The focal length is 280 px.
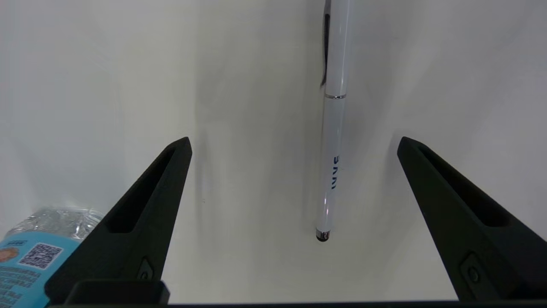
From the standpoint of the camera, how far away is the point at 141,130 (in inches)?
5.64

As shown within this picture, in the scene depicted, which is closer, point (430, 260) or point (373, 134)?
point (373, 134)

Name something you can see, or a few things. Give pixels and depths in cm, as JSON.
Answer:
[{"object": "pen", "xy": [333, 166], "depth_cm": 14.3}]

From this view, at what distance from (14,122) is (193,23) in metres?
0.114

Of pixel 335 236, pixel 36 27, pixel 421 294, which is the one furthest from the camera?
pixel 421 294

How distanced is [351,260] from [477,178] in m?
0.090

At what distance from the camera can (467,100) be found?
12.6 centimetres

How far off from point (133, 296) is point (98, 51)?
0.376 feet

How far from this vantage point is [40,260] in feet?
0.469

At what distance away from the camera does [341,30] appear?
113 millimetres

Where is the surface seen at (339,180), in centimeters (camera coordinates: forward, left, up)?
(15.2, -3.4, -1.2)

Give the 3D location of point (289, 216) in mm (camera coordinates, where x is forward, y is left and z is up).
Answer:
(167, -7, -36)

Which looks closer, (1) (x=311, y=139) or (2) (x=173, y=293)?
(1) (x=311, y=139)

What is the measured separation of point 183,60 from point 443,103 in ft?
0.398

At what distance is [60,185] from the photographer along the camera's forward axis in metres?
0.165

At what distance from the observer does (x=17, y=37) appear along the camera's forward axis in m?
0.123

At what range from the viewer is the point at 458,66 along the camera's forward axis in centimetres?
11.9

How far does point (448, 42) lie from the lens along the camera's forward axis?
114 mm
